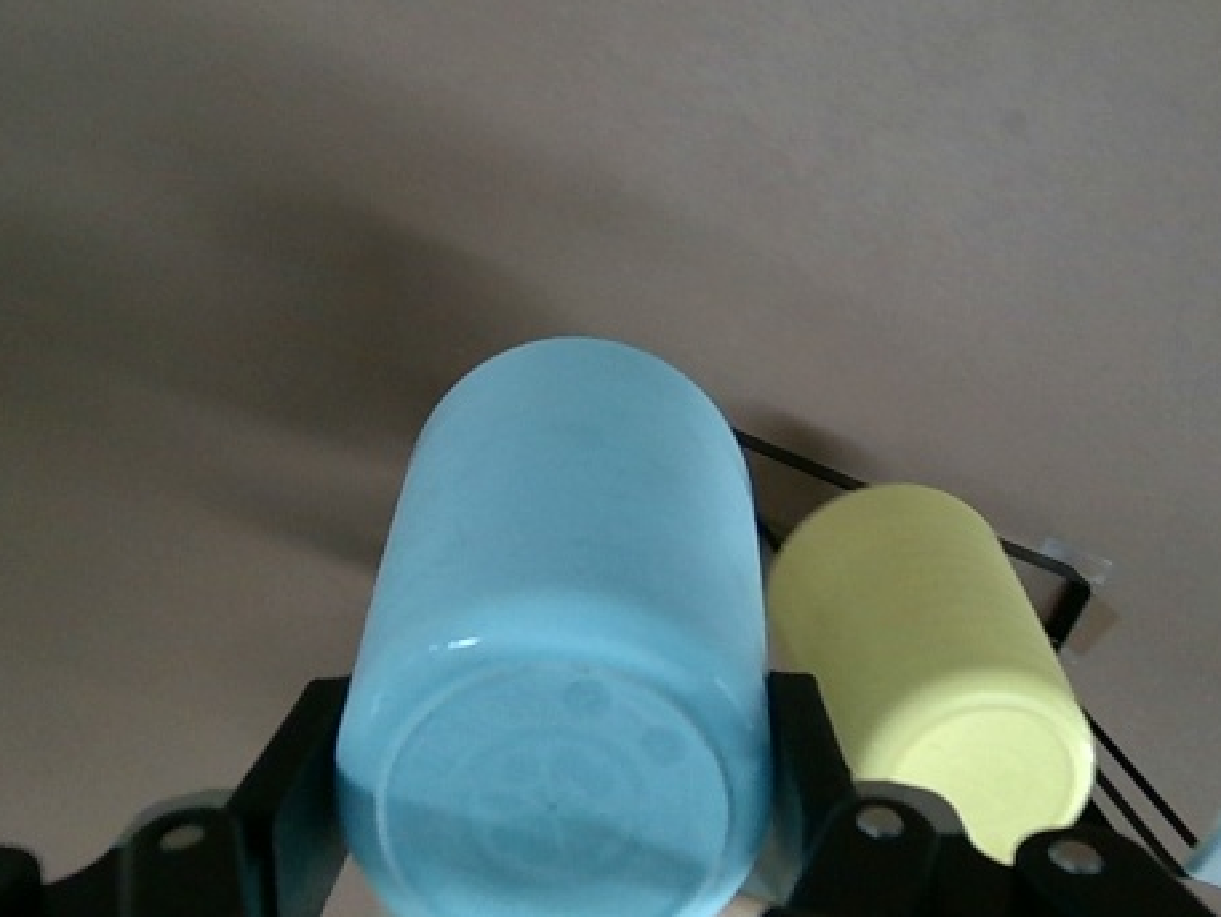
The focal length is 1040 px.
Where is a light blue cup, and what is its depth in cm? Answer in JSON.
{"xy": [553, 745], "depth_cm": 12.6}
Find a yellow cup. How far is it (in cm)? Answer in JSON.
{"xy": [897, 598], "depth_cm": 27.4}
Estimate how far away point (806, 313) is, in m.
0.378
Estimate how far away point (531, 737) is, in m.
0.126
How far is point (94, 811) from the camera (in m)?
0.406
